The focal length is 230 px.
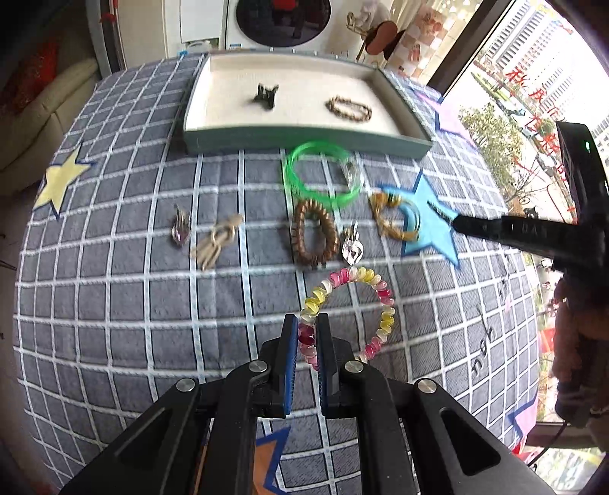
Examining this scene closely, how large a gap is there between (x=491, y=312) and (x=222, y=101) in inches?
17.65

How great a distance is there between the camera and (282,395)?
0.222 feet

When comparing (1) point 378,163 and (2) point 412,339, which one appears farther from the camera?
(1) point 378,163

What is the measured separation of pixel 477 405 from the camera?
0.618 feet

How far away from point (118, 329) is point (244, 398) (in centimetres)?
16.6

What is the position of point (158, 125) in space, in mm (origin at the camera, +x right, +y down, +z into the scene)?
(-189, -172, 217)

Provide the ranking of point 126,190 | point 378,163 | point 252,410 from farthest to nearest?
1. point 378,163
2. point 126,190
3. point 252,410

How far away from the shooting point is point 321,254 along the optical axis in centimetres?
19.8

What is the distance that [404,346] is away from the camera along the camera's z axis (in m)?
0.194

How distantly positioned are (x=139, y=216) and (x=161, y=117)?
154mm

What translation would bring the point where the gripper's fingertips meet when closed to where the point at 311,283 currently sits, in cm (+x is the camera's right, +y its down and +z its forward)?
(0.4, -1.5, 6.5)

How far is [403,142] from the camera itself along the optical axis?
0.237 meters

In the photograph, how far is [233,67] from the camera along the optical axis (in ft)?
0.867

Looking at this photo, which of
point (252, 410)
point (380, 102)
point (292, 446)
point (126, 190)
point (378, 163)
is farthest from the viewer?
point (380, 102)

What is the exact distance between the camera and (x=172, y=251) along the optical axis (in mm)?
179

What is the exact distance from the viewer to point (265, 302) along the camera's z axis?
7.20 inches

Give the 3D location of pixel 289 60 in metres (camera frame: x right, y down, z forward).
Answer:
(-0.028, -0.316, 0.272)

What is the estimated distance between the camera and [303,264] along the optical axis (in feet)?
0.653

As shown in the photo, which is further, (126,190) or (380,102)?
(380,102)

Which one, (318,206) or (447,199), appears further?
(447,199)

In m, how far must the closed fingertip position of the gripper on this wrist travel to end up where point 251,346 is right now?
0.066

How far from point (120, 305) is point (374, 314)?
0.741 ft

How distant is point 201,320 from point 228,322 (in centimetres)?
2.2

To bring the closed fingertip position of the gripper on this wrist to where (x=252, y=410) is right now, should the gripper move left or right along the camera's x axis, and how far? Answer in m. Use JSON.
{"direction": "left", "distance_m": 0.017}

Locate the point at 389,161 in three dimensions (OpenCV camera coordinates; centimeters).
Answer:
(10.4, -12.4, 26.4)

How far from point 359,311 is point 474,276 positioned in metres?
0.172

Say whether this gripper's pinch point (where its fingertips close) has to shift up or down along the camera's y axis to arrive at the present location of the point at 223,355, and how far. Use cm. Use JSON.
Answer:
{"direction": "down", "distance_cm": 3.8}
